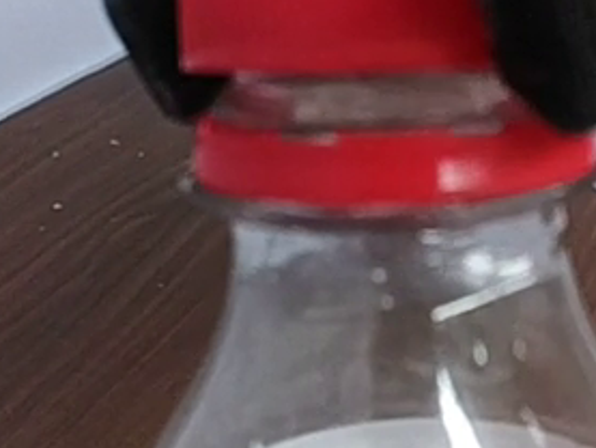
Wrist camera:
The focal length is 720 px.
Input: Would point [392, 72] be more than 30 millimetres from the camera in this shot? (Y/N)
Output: Y
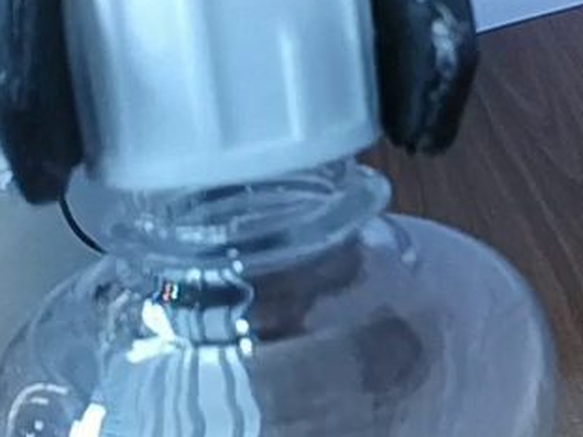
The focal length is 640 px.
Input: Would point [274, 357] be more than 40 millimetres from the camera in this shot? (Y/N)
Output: Y
